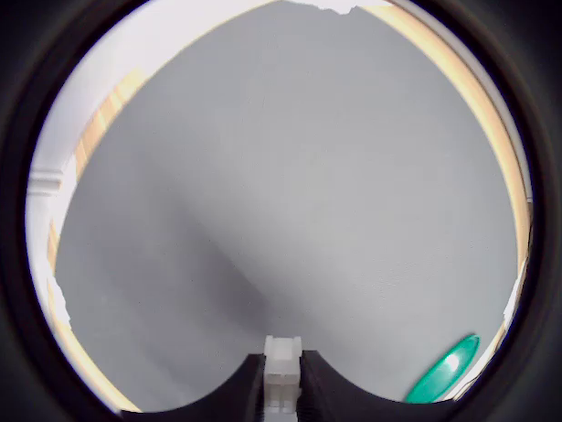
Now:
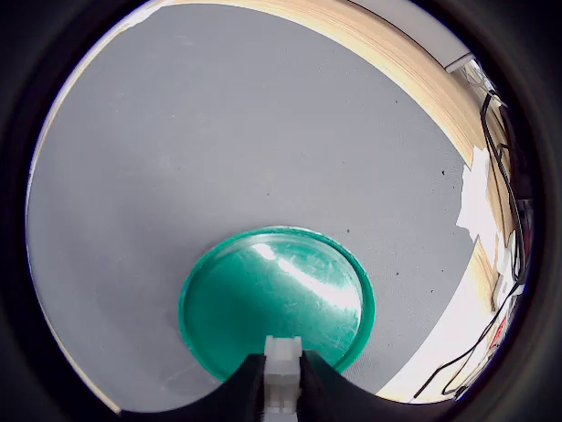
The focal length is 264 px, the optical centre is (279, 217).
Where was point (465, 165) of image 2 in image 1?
[517, 277]
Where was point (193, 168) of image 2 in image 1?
[461, 310]
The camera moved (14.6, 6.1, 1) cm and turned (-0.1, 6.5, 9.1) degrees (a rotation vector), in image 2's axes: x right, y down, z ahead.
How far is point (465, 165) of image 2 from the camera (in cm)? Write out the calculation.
In image 1: (517, 277)
Lens distortion: too large to triangulate
Estimated depth ≈ 11.7 cm
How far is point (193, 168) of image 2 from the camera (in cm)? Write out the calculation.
In image 1: (461, 310)
Lens distortion: too large to triangulate
Estimated depth ≈ 10.4 cm
